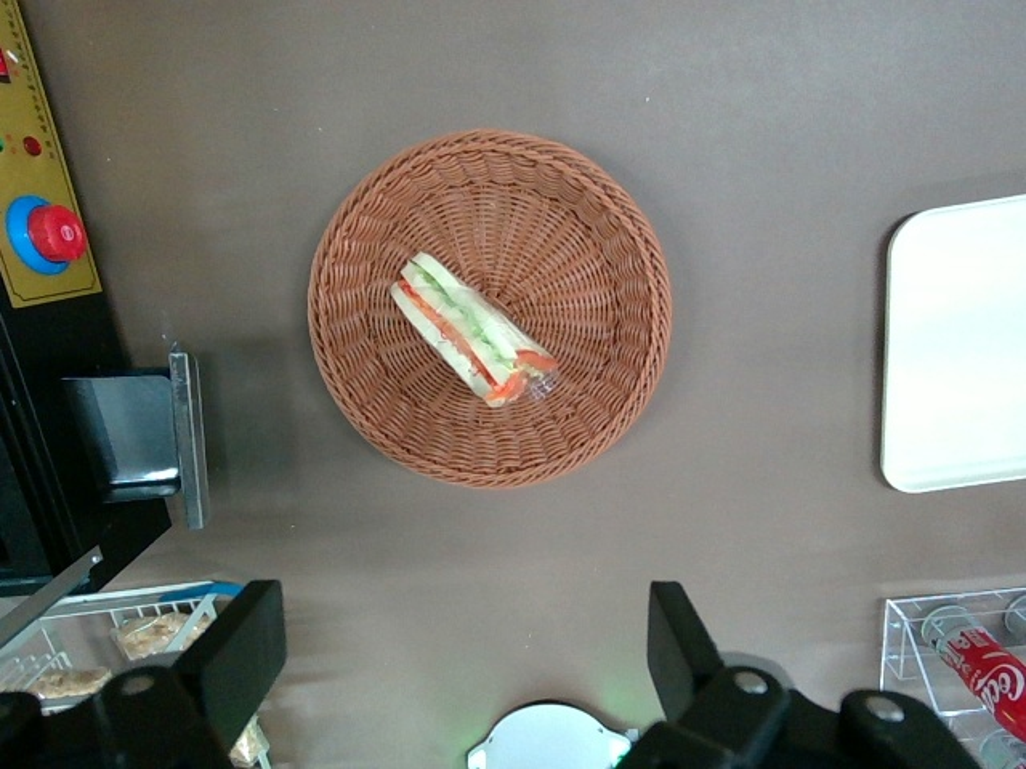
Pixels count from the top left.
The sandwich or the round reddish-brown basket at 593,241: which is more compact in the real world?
sandwich
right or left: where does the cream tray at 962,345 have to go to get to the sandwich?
left
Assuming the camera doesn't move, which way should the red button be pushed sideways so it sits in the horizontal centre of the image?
right
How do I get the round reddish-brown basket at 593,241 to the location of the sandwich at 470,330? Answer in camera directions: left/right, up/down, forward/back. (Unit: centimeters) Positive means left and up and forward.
+9.9, -8.2, -6.3
